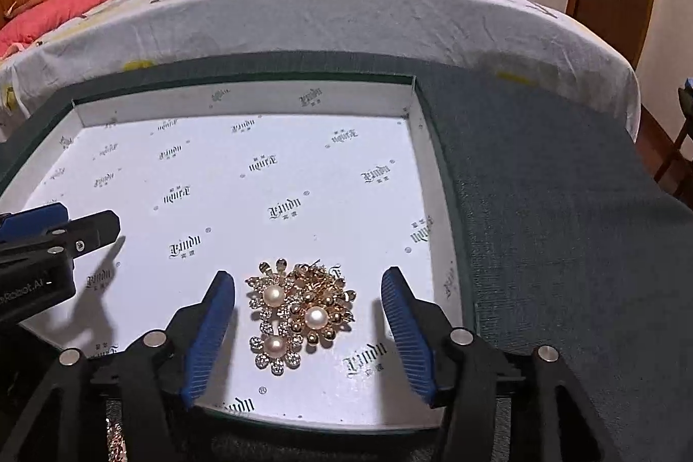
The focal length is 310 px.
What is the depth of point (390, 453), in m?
0.087
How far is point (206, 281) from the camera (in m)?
0.145
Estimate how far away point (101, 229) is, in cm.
14.1
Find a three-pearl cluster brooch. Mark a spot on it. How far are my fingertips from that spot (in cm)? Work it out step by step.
Where the fingertips would meet: pixel (310, 285), depth ≈ 12.9 cm
Three-pearl cluster brooch: pixel (302, 304), depth ≈ 12.9 cm
Forward = object depth - fingertip depth = 12.9 - 12.9 = 0.0 cm
Right of the fingertips ≈ -0.3 cm
Down from the fingertips ≈ 0.9 cm
Total distance = sqrt(forward^2 + right^2 + down^2) = sqrt(0.0^2 + (-0.3)^2 + 0.9^2) = 0.9 cm
